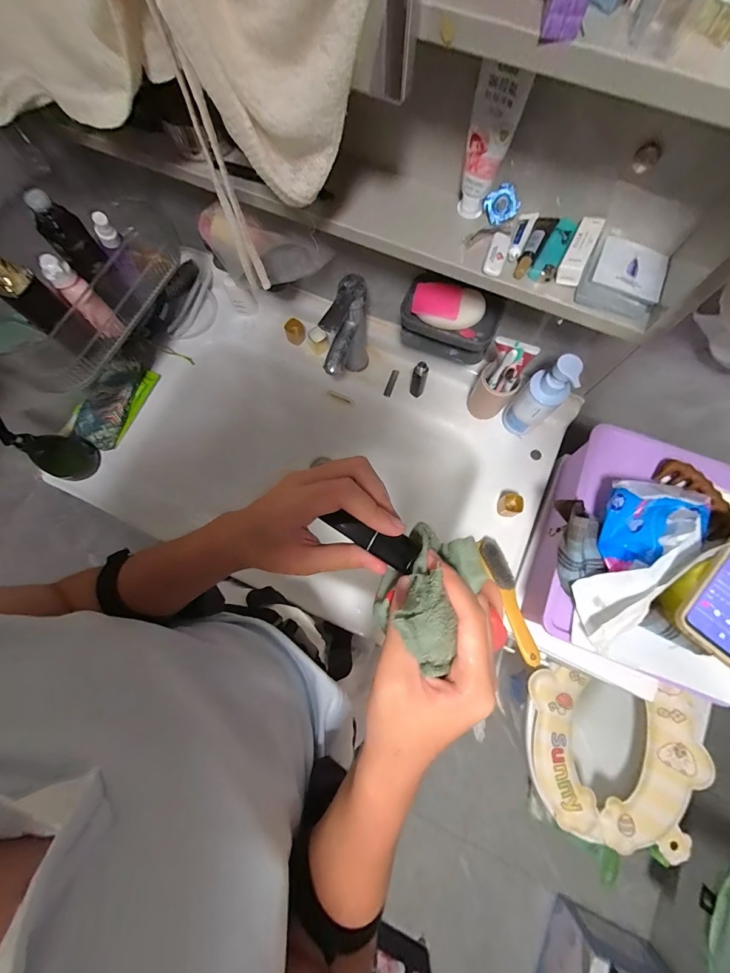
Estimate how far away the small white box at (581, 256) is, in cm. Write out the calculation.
Edges: (594, 217), (563, 286)
True size ≈ 7.4 cm
Apparent size = sqrt((594 - 563)^2 + (286 - 217)^2) = 76 px
Focal length ≈ 370 px
Depth = focal length * true size / apparent size = 370 * 7.4 / 76 = 36.0 cm
